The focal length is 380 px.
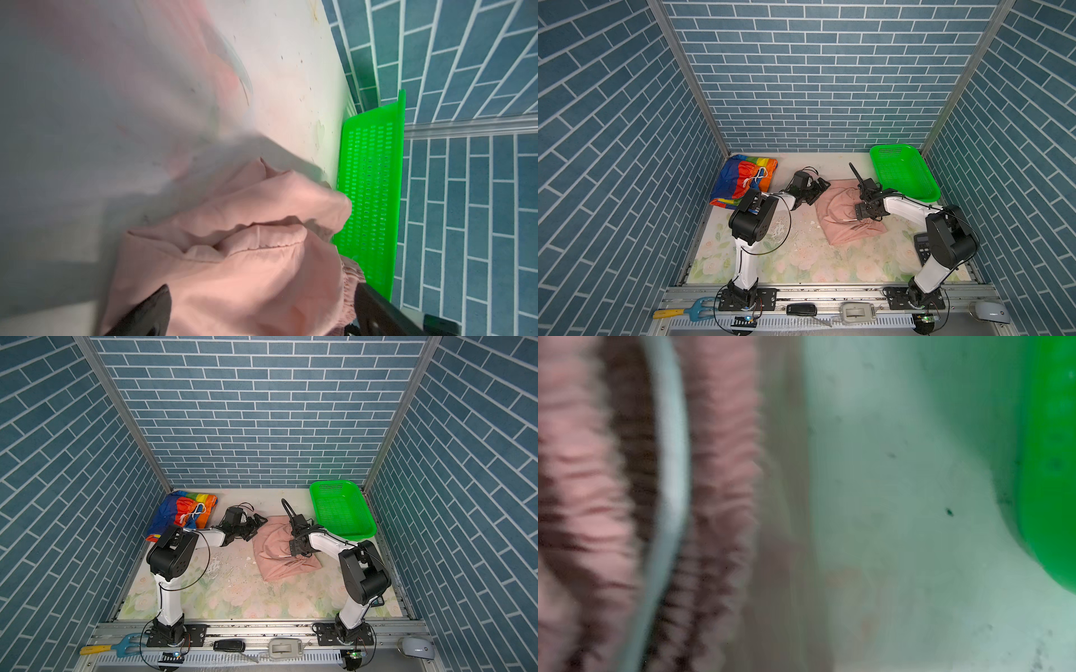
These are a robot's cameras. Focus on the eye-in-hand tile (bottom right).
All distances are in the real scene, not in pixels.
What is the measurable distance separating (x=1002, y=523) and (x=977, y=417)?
3.4 centimetres

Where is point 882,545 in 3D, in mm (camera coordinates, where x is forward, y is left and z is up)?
(134, -22, -13)

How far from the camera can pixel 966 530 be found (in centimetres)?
14.5

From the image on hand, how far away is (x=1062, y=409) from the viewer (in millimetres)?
130

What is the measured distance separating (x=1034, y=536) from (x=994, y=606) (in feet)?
0.09

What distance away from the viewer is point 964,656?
0.482 ft

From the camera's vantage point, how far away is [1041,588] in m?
0.16

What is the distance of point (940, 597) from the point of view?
0.14 metres

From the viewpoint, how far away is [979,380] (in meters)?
0.14

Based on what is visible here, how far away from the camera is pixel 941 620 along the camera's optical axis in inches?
5.63

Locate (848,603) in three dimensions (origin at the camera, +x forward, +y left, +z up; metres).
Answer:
(0.130, -0.012, -0.031)

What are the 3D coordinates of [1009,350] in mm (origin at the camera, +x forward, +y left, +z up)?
(148, -61, 45)

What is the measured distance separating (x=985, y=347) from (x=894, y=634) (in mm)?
91

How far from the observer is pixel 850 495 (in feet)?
0.42

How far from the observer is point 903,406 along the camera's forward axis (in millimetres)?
135

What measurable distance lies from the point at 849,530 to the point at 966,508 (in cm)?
4.1
